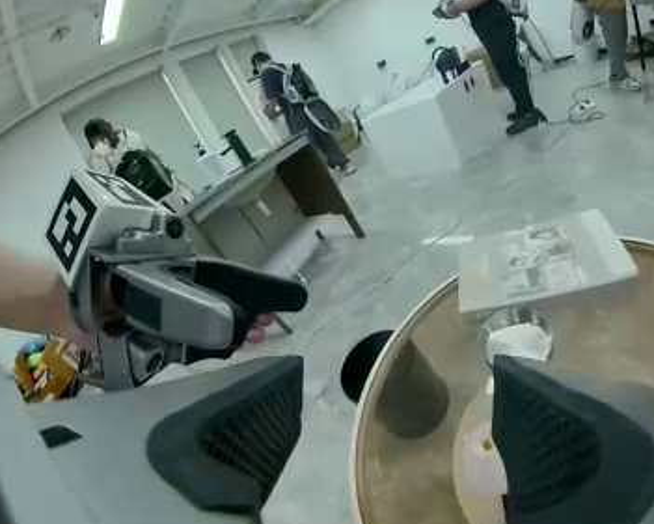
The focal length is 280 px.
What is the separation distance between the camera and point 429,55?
406.6 cm

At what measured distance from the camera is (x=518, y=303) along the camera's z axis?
34.5 centimetres

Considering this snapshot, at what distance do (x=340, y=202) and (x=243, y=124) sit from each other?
3.72m

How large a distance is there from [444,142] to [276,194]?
1.28m

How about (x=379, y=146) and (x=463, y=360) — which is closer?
(x=463, y=360)

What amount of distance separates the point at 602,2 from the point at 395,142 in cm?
225.9

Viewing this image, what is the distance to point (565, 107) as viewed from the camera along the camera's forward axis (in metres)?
1.68

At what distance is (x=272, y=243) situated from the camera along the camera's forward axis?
1936mm

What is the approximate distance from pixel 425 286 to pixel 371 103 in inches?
200.56

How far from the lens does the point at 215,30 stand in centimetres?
368.9

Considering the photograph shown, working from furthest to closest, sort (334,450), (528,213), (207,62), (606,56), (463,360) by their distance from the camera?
(207,62) > (606,56) > (528,213) > (334,450) > (463,360)

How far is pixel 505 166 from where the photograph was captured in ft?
5.05

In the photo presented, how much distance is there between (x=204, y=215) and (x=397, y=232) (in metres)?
1.08

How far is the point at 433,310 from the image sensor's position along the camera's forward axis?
0.50 m

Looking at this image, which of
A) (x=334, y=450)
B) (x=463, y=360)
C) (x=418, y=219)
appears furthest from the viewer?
(x=418, y=219)

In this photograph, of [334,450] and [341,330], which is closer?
[334,450]

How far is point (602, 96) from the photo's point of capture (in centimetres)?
145.0

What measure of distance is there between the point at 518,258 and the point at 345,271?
1304 millimetres

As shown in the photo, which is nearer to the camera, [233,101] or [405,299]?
[405,299]

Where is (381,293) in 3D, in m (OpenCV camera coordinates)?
(0.258, 0.158, 1.357)

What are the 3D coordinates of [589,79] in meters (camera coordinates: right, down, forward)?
(2.888, -2.041, 1.843)

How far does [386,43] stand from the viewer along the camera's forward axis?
14.351ft

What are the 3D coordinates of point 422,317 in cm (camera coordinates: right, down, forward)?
(17.4, 10.9, 50.6)
